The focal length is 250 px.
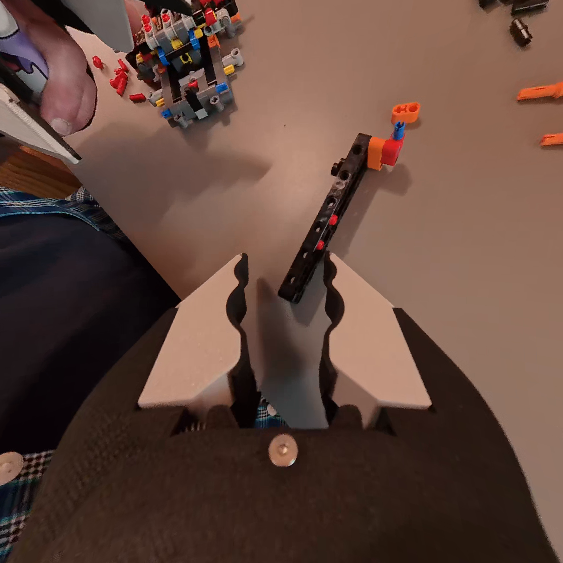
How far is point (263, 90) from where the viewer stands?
0.19 metres

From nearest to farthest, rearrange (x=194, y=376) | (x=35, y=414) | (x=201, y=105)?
1. (x=194, y=376)
2. (x=35, y=414)
3. (x=201, y=105)

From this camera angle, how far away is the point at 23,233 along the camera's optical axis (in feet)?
0.56

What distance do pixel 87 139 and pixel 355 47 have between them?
255 mm

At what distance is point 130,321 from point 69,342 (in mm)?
34

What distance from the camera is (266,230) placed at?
17.2 cm

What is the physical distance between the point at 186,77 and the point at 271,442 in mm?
263

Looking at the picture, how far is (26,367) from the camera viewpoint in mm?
126

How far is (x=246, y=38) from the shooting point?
205mm

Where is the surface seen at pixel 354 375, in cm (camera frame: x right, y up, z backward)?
(2.0, -2.6, -6.8)

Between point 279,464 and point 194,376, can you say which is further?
point 194,376

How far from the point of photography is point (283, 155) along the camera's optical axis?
0.582 ft

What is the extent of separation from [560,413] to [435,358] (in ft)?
0.32

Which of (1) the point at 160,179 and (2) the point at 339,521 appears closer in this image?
(2) the point at 339,521

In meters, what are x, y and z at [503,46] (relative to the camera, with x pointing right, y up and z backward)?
(0.132, 0.139, -0.143)

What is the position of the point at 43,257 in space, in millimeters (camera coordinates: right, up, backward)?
(-155, 16, -165)

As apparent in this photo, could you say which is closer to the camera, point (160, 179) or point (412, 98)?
point (412, 98)

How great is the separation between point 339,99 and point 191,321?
0.18 m

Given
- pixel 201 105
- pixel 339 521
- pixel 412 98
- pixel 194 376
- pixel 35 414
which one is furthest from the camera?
pixel 201 105

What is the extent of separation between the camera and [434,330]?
0.432 ft

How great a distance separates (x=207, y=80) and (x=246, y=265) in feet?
0.56

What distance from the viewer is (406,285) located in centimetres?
14.0

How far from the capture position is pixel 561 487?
0.11 metres
